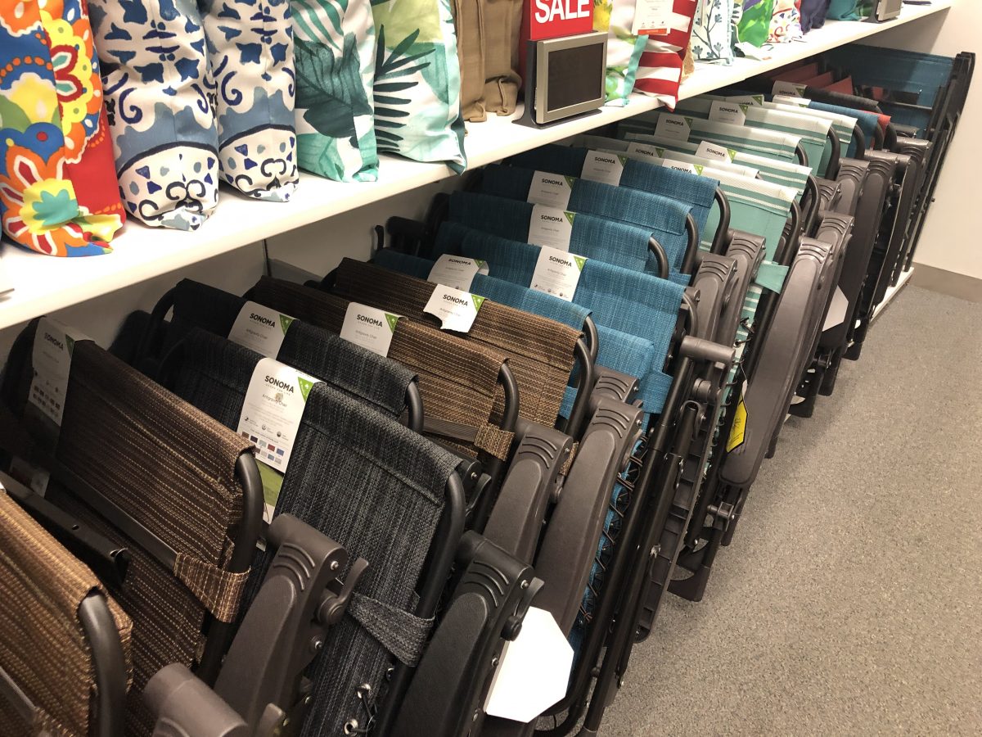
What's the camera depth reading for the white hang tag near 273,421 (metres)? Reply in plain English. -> 1.31 m or so.
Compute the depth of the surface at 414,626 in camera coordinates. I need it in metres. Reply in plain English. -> Looks like 1.20 m.
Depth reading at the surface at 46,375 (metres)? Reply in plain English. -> Its depth is about 1.35 m.
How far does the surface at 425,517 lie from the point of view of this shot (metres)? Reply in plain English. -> Roughly 1.21 m from the viewpoint.
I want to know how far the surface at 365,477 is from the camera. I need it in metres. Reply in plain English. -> That's 1.25 m.
